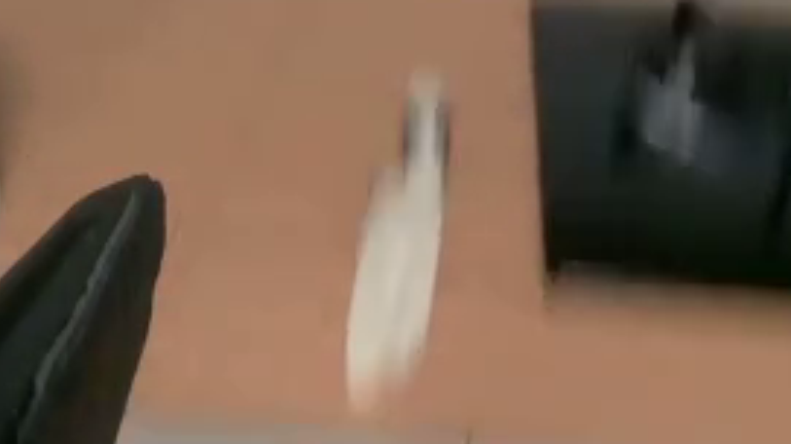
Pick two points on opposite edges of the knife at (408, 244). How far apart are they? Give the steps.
True span ≈ 4.4 cm
Opposite edges: (359, 238), (440, 249)
Apparent span = √((440 - 359)² + (249 - 238)²) = 82 px
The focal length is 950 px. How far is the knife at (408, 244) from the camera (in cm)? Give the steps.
Depth = focal length × true span / apparent span = 950 × 4.4 / 82 = 51.0 cm
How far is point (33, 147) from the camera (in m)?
0.572
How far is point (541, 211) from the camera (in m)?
0.554
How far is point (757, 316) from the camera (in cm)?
49.6
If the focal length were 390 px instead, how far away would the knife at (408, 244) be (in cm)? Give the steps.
Depth = focal length × true span / apparent span = 390 × 4.4 / 82 = 20.9 cm
